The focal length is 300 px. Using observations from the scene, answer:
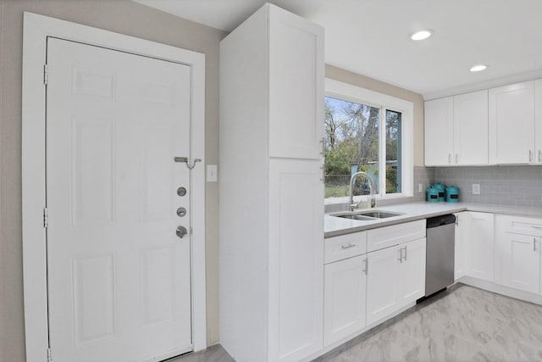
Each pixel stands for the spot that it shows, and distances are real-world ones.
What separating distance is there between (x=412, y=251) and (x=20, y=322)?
9.14 ft

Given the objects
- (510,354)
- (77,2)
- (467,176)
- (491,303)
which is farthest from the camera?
(467,176)

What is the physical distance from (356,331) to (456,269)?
1711mm

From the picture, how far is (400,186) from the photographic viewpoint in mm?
3861

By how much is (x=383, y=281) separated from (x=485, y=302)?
4.54ft

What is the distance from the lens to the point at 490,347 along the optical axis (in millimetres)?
2146

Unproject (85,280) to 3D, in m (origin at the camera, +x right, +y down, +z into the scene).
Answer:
(-1.08, 0.58, 1.72)

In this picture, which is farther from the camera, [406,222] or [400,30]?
[406,222]

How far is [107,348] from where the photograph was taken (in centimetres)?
180

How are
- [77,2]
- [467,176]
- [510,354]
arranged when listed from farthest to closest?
[467,176] > [510,354] > [77,2]

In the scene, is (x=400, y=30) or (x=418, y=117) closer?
(x=400, y=30)

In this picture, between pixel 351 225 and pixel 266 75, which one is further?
pixel 351 225

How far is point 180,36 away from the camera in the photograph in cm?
201

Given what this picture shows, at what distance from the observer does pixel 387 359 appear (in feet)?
6.61

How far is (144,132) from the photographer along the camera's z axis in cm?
188

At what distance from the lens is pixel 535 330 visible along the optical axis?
2377 millimetres

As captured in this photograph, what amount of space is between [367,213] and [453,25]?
1.69 metres

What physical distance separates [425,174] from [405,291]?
6.63 ft

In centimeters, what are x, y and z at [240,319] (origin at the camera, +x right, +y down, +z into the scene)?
(-20, 90, 194)

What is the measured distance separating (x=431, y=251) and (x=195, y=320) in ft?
7.31

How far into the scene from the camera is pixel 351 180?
292 centimetres

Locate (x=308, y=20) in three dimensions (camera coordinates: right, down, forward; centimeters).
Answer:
(24, -103, 191)

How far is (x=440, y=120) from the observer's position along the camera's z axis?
12.5ft
